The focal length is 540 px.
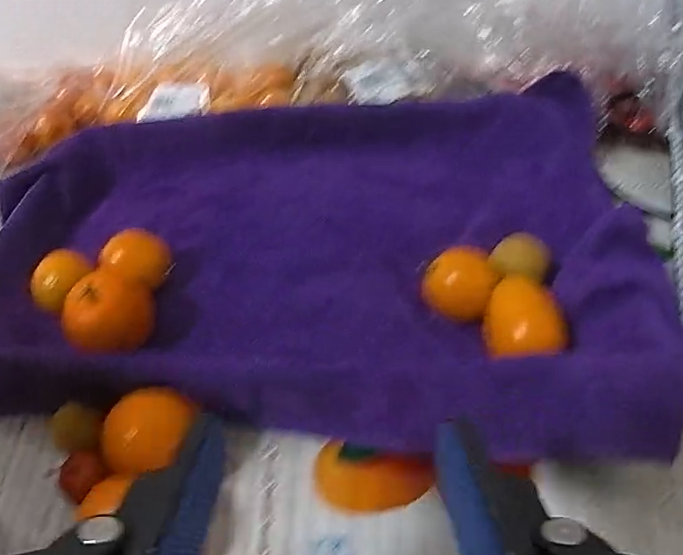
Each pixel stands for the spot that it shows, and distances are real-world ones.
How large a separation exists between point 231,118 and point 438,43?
0.155m

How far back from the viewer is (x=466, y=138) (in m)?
0.329

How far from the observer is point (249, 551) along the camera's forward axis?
0.569 ft

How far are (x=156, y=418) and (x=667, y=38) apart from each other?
344 mm

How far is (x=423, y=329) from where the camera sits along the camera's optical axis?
23.3cm

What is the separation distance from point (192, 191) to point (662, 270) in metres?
0.272

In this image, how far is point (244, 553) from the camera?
173mm

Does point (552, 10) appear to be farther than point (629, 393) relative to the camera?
Yes

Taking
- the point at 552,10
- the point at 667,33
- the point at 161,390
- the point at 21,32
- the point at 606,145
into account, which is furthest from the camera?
the point at 21,32

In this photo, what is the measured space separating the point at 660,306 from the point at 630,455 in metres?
0.064

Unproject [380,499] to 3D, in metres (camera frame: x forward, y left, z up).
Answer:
(0.184, -0.015, -0.080)

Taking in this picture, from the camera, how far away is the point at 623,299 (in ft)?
0.659

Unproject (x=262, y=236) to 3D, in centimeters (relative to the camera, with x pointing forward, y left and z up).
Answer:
(29.3, 4.3, 2.3)

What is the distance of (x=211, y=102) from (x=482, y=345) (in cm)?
26.6

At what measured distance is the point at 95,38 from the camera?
1.494 ft

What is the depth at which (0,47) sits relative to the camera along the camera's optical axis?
1.493 ft

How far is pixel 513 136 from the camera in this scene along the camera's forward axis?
0.317 metres

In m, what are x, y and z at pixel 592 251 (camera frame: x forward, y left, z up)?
(0.217, -0.109, 0.012)

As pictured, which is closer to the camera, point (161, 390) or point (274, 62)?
point (161, 390)

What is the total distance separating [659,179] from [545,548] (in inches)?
12.66

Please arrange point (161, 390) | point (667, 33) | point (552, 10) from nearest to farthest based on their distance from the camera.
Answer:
point (161, 390), point (667, 33), point (552, 10)

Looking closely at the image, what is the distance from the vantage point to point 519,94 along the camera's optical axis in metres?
0.324

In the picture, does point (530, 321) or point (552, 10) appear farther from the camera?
point (552, 10)
